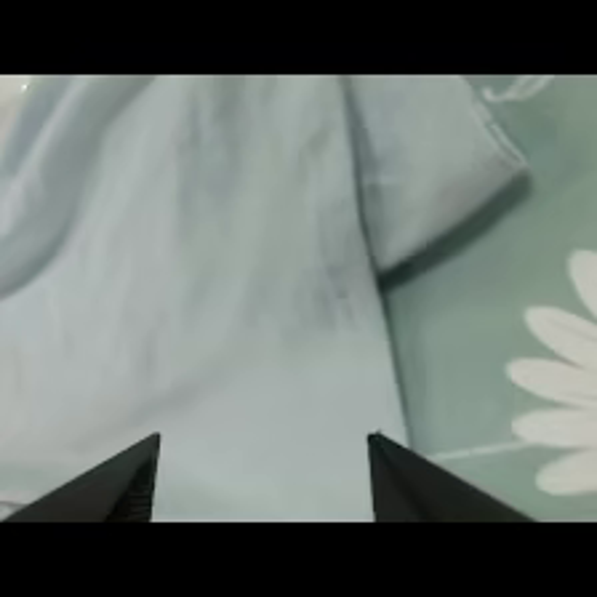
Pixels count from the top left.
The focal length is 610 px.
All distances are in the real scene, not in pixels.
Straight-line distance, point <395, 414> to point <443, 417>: 2.3 cm.
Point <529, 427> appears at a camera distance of 23.2 cm.
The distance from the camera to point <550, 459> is 23.0 cm.
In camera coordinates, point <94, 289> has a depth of 38.2 cm.
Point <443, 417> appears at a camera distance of 25.1 cm.
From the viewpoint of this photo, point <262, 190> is 28.0 cm away.
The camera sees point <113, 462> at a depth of 16.7 cm.
